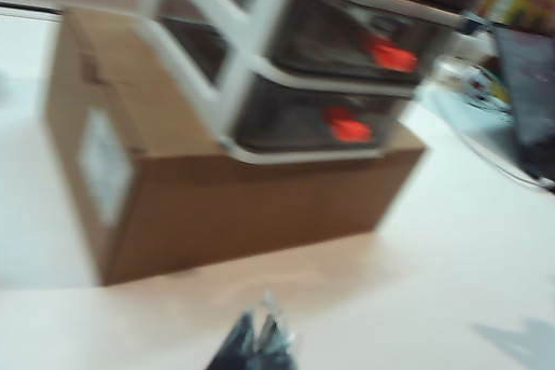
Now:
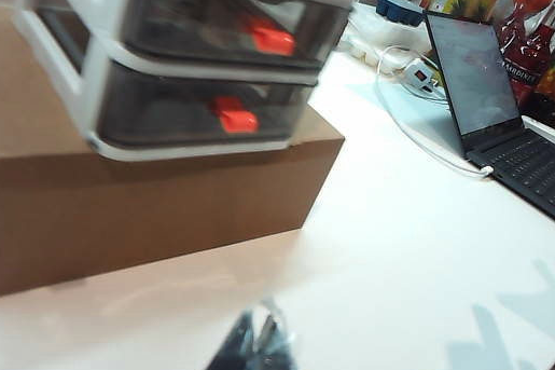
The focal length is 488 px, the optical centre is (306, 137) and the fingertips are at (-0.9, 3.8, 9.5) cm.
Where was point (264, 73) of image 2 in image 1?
[374, 87]
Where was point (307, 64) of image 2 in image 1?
[406, 77]
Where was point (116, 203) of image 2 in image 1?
[234, 201]
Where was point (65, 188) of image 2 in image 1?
[199, 186]
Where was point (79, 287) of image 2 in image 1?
[190, 277]
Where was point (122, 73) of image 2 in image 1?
[261, 85]
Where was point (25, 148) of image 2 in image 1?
[174, 149]
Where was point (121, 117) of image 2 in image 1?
[255, 124]
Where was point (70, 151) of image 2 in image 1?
[208, 153]
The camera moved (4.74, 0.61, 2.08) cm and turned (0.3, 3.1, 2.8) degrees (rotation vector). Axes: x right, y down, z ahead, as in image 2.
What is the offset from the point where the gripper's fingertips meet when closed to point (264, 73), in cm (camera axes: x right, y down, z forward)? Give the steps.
In image 1: (374, 87)
Lens distortion: small
Corrected for the turn = (374, 87) rotated by (-0.3, -3.1, -2.8) degrees = (345, 87)
Disparity in x = 345 - 264 = 81 px
Pixels from centre = 345 - 306 = 39 px
Depth = (focal length · move right - pixels from centre · move ahead) / disparity = (488 · 4.74 - 39 · 2.08) / 81 = (2313.12 - 81.12) / 81 = 2232 / 81 = 27.6 cm
Right of the camera = (x - centre x) · depth / focal length = (264 - 306) · 27.6 / 488 = -2.4 cm
Down from the camera = (y - centre y) · depth / focal length = (73 - 137) · 27.6 / 488 = -3.6 cm
Offset = (right, down, depth) - fingertips = (-2.4, -3.6, 27.6) - (-0.9, 3.8, 9.5) = (-1.5, -7.4, 18.1) cm
Between the fingers? no
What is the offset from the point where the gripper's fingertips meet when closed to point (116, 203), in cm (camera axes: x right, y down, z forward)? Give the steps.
In image 1: (234, 201)
Lens distortion: small
Corrected for the turn = (234, 201) rotated by (-0.3, -3.1, -2.8) degrees = (210, 208)
Disparity in x = 210 - 116 = 94 px
Pixels from centre = 210 - 306 = -96 px
Depth = (focal length · move right - pixels from centre · move ahead) / disparity = (488 · 4.74 - (-96) · 2.08) / 94 = (2313.12 - (-199.68)) / 94 = 2512.8 / 94 = 26.7 cm
Right of the camera = (x - centre x) · depth / focal length = (116 - 306) · 26.7 / 488 = -10.4 cm
Down from the camera = (y - centre y) · depth / focal length = (203 - 137) · 26.7 / 488 = 3.6 cm
Offset = (right, down, depth) - fingertips = (-10.4, 3.6, 26.7) - (-0.9, 3.8, 9.5) = (-9.5, -0.2, 17.2) cm
Between the fingers? no
